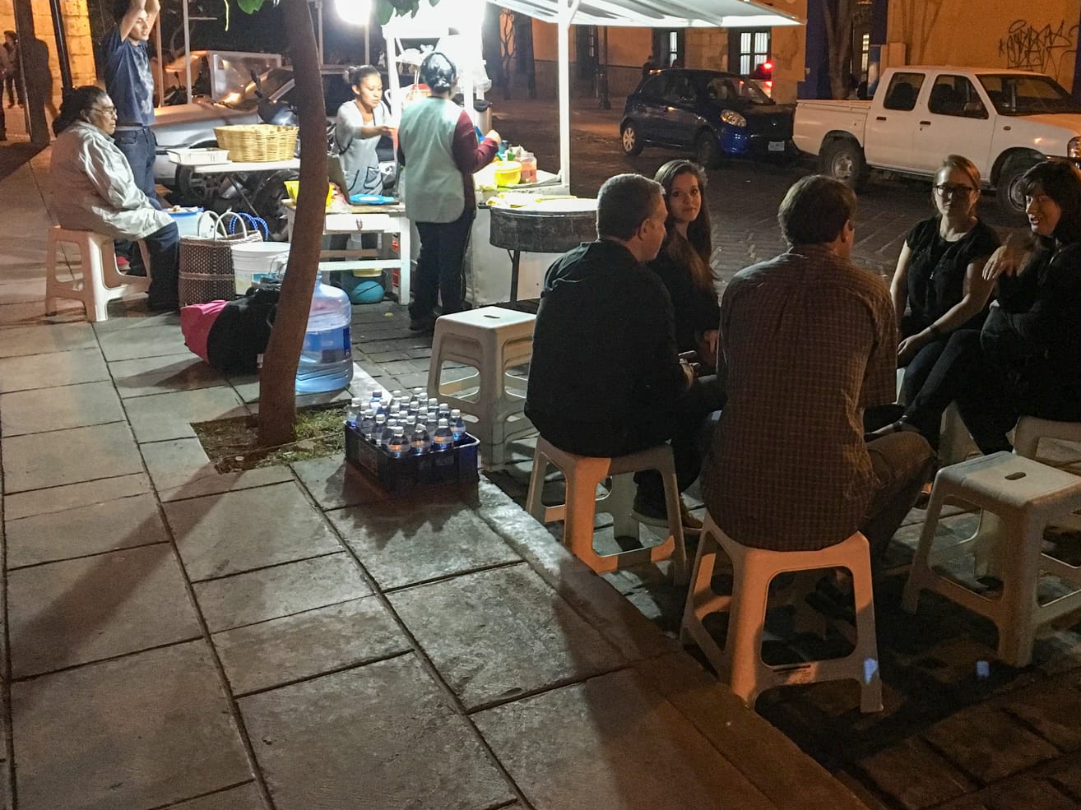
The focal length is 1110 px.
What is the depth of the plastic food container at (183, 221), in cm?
814.8
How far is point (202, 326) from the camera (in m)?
6.29
